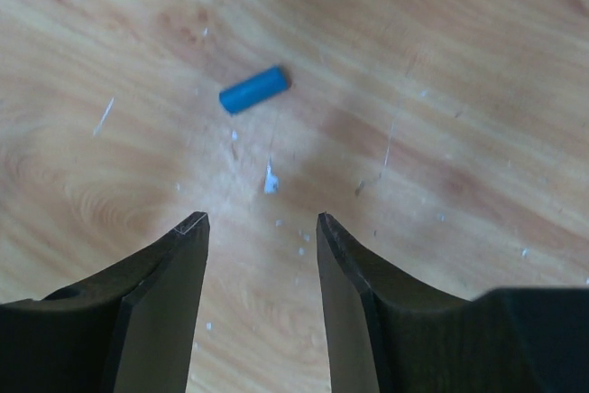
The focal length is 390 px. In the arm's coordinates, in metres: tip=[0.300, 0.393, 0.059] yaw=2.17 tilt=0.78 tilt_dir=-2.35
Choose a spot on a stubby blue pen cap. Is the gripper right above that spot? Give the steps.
Stubby blue pen cap: pixel (258, 88)
Going straight down, the gripper lands at: (282, 204)
Gap right in the picture ≈ -0.009 m
Gap up in the picture ≈ 0.056 m
Picture right, in the arm's axes = (cos(yaw), sin(yaw)) = (cos(2.17), sin(2.17)) = (-0.564, 0.826)
Picture up, in the arm's axes = (-sin(yaw), cos(yaw)) = (-0.826, -0.564)
Move = gap right · picture right + gap up · picture up = -0.009 · (-0.564, 0.826) + 0.056 · (-0.826, -0.564) = (-0.041, -0.039) m
Target = tip + move = (0.300, 0.393) + (-0.041, -0.039) = (0.259, 0.354) m
Length of the move = √((-0.041)² + (-0.039)²) = 0.057 m
Lined up (within 0.02 m)? 0.057 ≥ 0.02, so no
